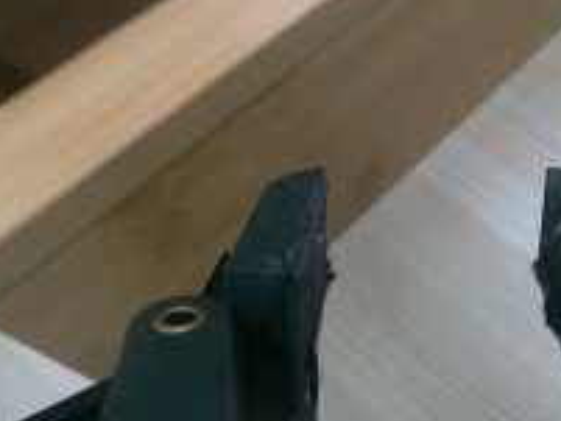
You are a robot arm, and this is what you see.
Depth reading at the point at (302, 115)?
About 13.4 centimetres
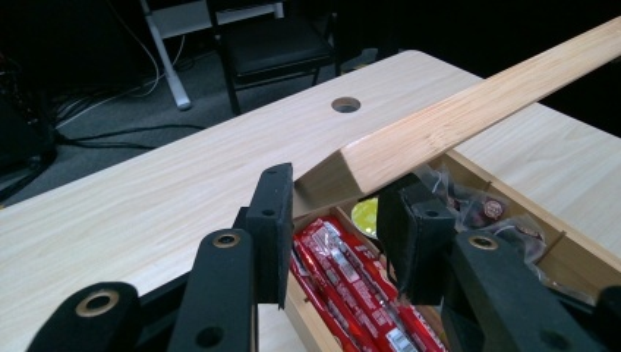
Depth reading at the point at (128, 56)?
About 155.2 centimetres
